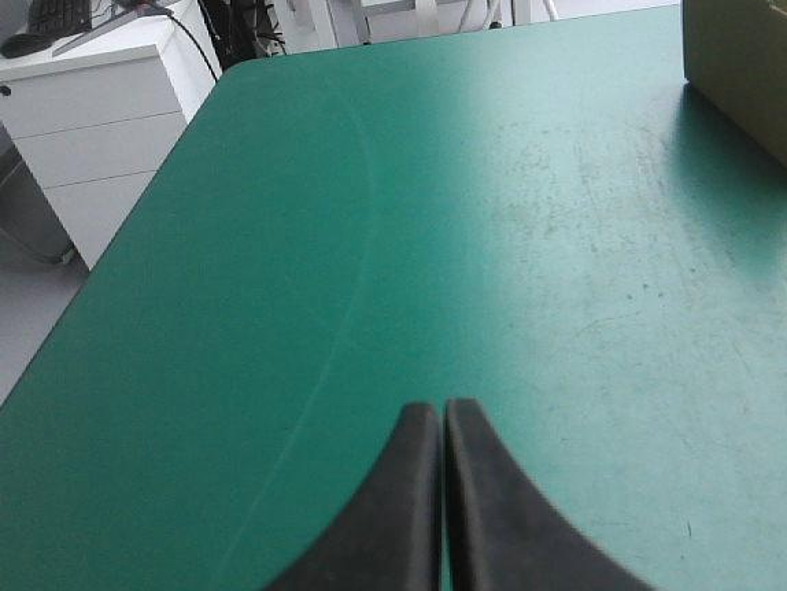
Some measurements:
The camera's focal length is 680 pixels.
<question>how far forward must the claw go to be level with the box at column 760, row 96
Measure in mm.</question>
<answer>377 millimeters</answer>
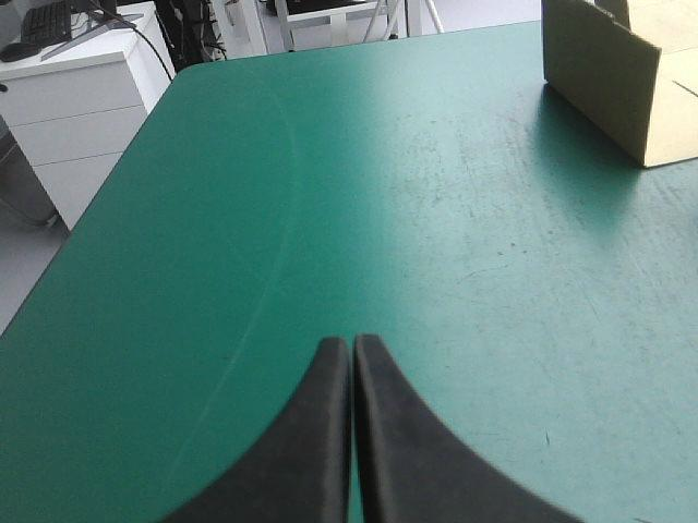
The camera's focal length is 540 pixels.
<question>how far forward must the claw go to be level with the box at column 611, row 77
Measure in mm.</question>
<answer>362 millimeters</answer>
